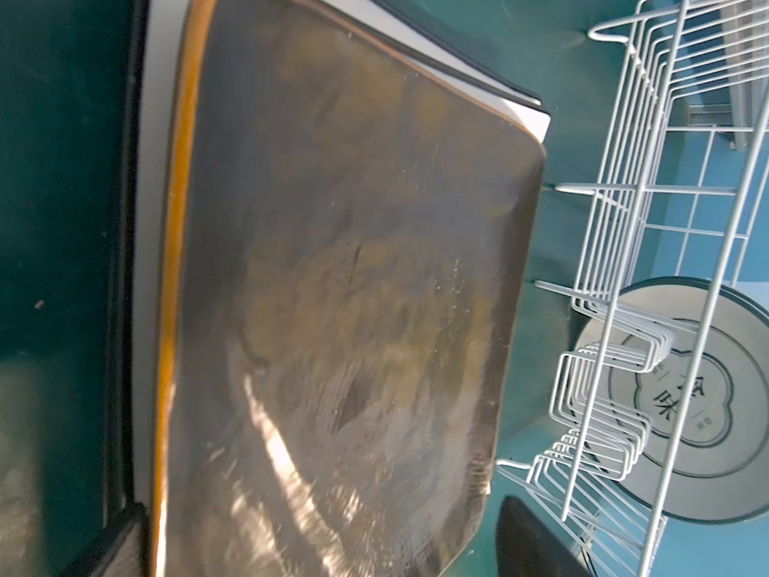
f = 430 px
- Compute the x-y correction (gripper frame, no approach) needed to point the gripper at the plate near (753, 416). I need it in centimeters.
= 35.4 right; 16.4 down
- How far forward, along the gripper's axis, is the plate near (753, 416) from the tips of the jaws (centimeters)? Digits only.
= 19.9
